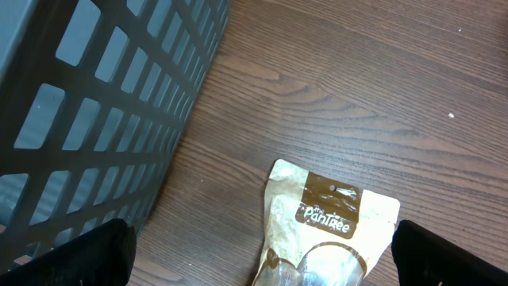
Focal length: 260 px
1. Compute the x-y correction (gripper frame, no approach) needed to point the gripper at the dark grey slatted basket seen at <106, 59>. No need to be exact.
Left by 7 centimetres, then up by 5 centimetres.
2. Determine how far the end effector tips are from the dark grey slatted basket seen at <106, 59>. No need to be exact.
Roughly 11 centimetres.
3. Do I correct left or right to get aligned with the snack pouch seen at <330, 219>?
Right.
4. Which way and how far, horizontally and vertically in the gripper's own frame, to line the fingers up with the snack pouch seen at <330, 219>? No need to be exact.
Right by 9 centimetres, then down by 14 centimetres.
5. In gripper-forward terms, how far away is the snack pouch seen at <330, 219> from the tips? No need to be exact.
Roughly 16 centimetres.
